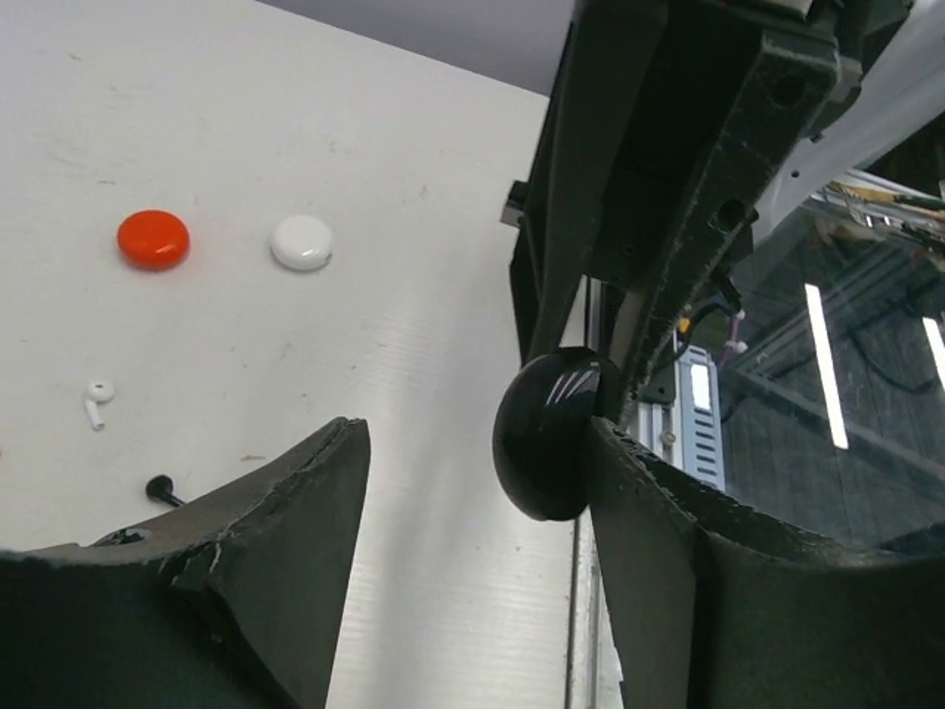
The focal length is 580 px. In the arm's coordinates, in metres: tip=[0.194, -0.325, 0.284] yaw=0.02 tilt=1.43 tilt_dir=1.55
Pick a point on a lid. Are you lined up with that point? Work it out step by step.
Lid: at (547, 435)
Where the gripper would land if it went straight down: (376, 595)
Error right in the image ~ 0.018 m
Error up in the image ~ -0.002 m
Image right, in the arm's axes = (cos(yaw), sin(yaw)) = (cos(0.02), sin(0.02)) = (1.000, 0.020)
Image up, in the arm's axes = (-sin(yaw), cos(yaw)) = (-0.020, 1.000)
Move = error right * image right + error up * image up = 0.018 * (1.000, 0.020) + (-0.002) * (-0.020, 1.000) = (0.018, -0.002) m
Target = tip + move = (0.194, -0.325) + (0.018, -0.002) = (0.212, -0.327) m
Distance to move = sqrt(0.018**2 + (-0.002)**2) = 0.018 m
Lined up (within 0.02 m)? 0.018 < 0.02, so yes
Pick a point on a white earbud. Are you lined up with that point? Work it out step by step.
White earbud: at (98, 401)
Where the gripper would land if it went straight down: (376, 595)
Error right in the image ~ -0.195 m
Error up in the image ~ 0.110 m
Image right, in the arm's axes = (cos(yaw), sin(yaw)) = (cos(0.02), sin(0.02)) = (1.000, 0.020)
Image up, in the arm's axes = (-sin(yaw), cos(yaw)) = (-0.020, 1.000)
Move = error right * image right + error up * image up = -0.195 * (1.000, 0.020) + 0.110 * (-0.020, 1.000) = (-0.197, 0.106) m
Target = tip + move = (0.194, -0.325) + (-0.197, 0.106) = (-0.003, -0.219) m
Distance to move = sqrt((-0.197)**2 + 0.106**2) = 0.224 m
Lined up (within 0.02 m)? 0.224 >= 0.02, so no
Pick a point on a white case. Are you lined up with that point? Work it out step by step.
White case: at (301, 242)
Where the gripper would land if it went straight down: (376, 595)
Error right in the image ~ -0.086 m
Error up in the image ~ 0.257 m
Image right, in the arm's axes = (cos(yaw), sin(yaw)) = (cos(0.02), sin(0.02)) = (1.000, 0.020)
Image up, in the arm's axes = (-sin(yaw), cos(yaw)) = (-0.020, 1.000)
Move = error right * image right + error up * image up = -0.086 * (1.000, 0.020) + 0.257 * (-0.020, 1.000) = (-0.091, 0.255) m
Target = tip + move = (0.194, -0.325) + (-0.091, 0.255) = (0.103, -0.070) m
Distance to move = sqrt((-0.091)**2 + 0.255**2) = 0.271 m
Lined up (within 0.02 m)? 0.271 >= 0.02, so no
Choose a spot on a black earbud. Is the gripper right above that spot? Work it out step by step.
Black earbud: at (163, 488)
Where the gripper would land if it went straight down: (376, 595)
Error right in the image ~ -0.139 m
Error up in the image ~ 0.055 m
Image right, in the arm's axes = (cos(yaw), sin(yaw)) = (cos(0.02), sin(0.02)) = (1.000, 0.020)
Image up, in the arm's axes = (-sin(yaw), cos(yaw)) = (-0.020, 1.000)
Move = error right * image right + error up * image up = -0.139 * (1.000, 0.020) + 0.055 * (-0.020, 1.000) = (-0.140, 0.052) m
Target = tip + move = (0.194, -0.325) + (-0.140, 0.052) = (0.054, -0.273) m
Distance to move = sqrt((-0.140)**2 + 0.052**2) = 0.149 m
Lined up (within 0.02 m)? 0.149 >= 0.02, so no
